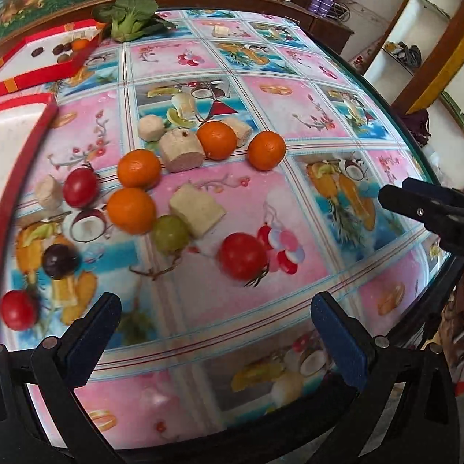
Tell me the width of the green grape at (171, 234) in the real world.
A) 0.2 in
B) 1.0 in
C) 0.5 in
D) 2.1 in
B
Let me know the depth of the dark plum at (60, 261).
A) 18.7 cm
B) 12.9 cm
B
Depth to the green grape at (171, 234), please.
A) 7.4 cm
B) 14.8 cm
B
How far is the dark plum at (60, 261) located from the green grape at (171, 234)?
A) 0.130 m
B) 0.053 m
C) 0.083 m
C
